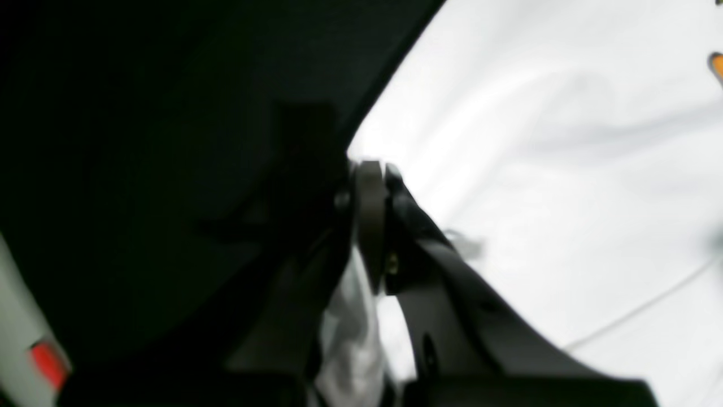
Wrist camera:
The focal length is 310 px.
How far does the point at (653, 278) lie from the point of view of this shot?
16.2 centimetres.
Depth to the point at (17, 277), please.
25.0 centimetres.
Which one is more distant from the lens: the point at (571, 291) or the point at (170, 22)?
The point at (170, 22).
